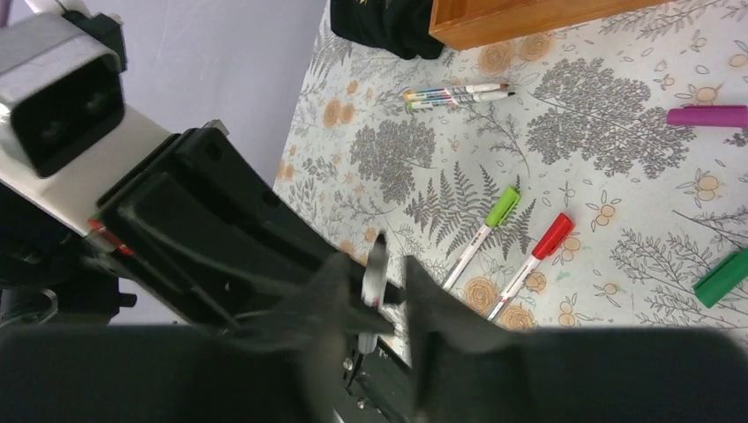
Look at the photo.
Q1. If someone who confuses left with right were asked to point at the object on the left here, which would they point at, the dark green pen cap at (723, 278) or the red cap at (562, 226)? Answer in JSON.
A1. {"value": "the dark green pen cap"}

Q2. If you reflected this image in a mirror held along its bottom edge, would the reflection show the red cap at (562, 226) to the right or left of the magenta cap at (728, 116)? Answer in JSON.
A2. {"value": "left"}

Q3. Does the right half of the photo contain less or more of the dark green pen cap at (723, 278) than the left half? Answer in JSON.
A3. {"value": "more"}

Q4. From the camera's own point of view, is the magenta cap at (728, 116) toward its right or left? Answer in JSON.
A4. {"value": "right"}

